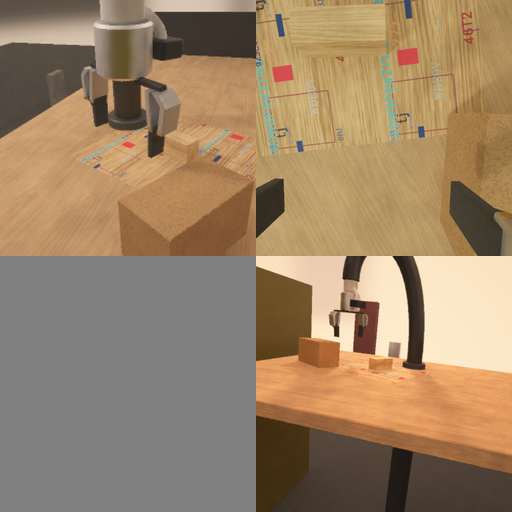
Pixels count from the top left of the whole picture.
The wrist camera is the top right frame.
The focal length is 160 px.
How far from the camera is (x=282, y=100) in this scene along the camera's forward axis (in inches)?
7.81

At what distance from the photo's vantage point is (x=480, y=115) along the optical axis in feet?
0.401

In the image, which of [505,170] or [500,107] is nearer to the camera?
[505,170]

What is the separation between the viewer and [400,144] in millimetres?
197

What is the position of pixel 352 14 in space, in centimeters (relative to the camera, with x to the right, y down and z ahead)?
(-2.9, -10.5, 15.0)

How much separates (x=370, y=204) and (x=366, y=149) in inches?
2.80

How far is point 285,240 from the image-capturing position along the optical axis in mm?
213

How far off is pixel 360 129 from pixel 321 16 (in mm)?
119

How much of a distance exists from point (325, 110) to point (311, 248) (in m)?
0.181

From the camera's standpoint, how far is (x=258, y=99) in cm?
20.0

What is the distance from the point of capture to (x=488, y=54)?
184 millimetres

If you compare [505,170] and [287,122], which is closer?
[505,170]

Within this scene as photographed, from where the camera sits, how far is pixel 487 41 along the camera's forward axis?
0.183 m

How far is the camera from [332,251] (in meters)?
0.211

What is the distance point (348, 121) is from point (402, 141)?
0.070m

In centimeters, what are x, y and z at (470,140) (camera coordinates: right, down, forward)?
(7.3, 1.1, 13.5)
